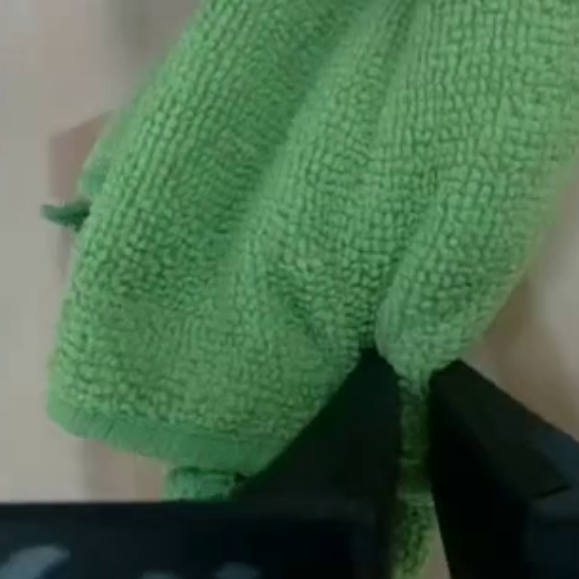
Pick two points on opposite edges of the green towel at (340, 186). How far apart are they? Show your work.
True size ≈ 7.3 cm
Endpoints: (127, 106), (526, 257)
Size in pixels = √((526 − 127)² + (257 − 106)²) = 427 px
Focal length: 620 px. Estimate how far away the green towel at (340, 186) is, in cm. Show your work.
Distance = focal length × true size ÷ size in pixels = 620 × 7.3 ÷ 427 = 10.6 cm
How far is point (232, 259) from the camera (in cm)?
10.5
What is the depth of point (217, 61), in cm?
10.4
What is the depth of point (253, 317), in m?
0.102
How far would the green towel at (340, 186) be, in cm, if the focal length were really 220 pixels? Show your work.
Distance = focal length × true size ÷ size in pixels = 220 × 7.3 ÷ 427 = 3.8 cm
